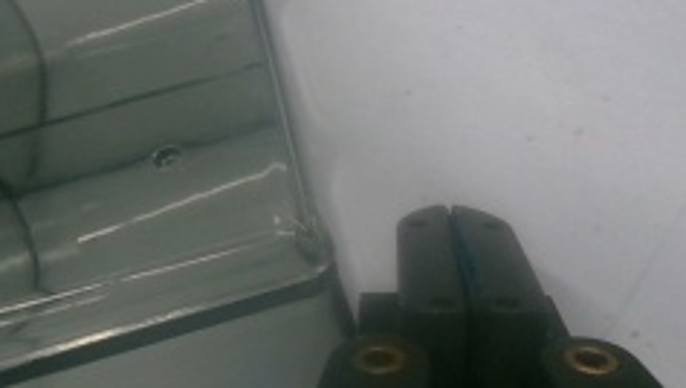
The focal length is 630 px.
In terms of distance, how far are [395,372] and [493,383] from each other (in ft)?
0.045

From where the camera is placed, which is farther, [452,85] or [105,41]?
[105,41]

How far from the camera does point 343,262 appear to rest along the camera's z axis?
0.361ft

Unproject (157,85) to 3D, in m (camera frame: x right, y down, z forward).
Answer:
(-0.045, -0.026, 0.163)

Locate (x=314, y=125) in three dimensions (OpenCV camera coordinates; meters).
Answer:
(-0.006, -0.016, 0.149)

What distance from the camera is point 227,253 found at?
0.376 ft

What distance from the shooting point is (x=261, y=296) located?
0.106 metres

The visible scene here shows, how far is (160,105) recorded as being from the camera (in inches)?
6.13

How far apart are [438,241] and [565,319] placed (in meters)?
0.035

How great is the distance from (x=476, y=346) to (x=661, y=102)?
0.302 feet

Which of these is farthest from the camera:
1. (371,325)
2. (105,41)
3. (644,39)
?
(105,41)

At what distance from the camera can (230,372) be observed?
98 mm

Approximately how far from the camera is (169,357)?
10.1 centimetres

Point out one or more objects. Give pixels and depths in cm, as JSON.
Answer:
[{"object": "divided box", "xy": [33, 140], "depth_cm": 15.3}]

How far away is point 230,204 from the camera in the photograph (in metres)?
0.125

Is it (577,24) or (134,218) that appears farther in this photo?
(577,24)

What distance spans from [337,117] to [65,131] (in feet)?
0.208

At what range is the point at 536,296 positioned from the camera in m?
0.078
